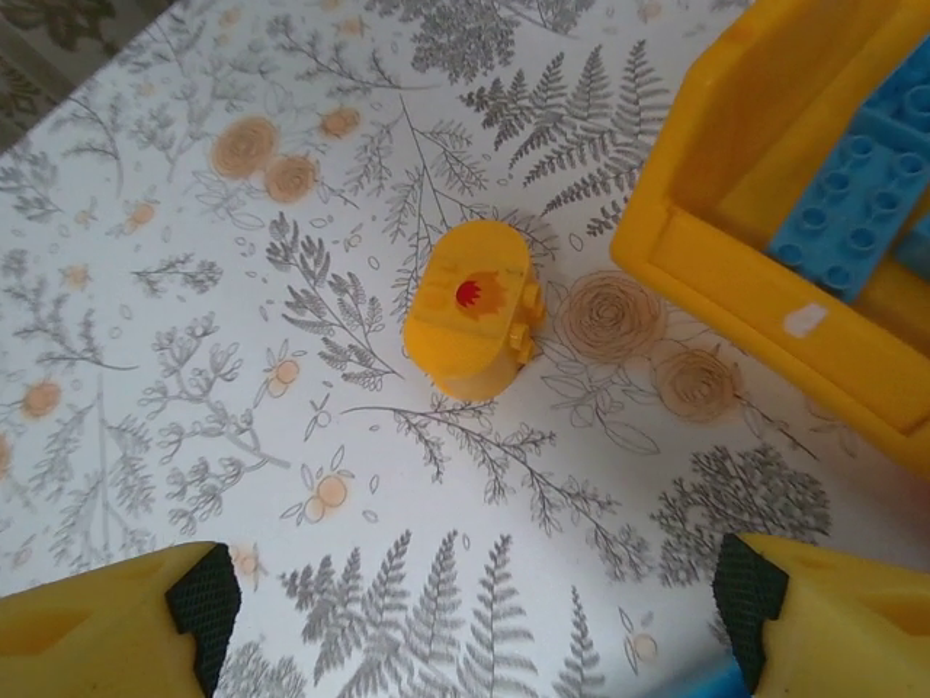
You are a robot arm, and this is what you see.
1. how wide the orange lego @ <475, 309> is? Round it.
2 inches
2. Determine the distance from the orange lego @ <475, 309> to the blue lego @ <834, 239>. Round it.
5 inches
3. How far off is the blue lego @ <834, 239> from whoever took this picture? Round it.
7 inches
